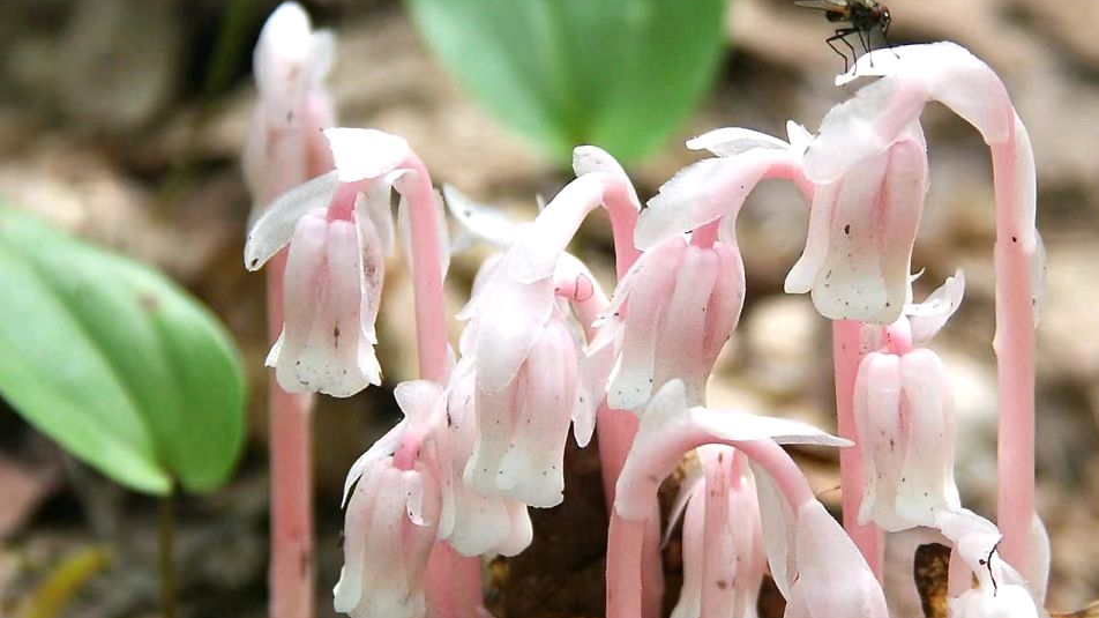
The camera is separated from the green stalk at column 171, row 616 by 370 mm.
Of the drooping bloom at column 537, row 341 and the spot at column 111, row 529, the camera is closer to the drooping bloom at column 537, row 341.
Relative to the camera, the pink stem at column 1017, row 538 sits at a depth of 275 mm.
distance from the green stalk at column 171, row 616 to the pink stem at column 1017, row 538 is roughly 145 mm
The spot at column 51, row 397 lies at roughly 344 mm from the camera.
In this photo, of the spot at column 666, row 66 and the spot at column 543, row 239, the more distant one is the spot at column 666, row 66.
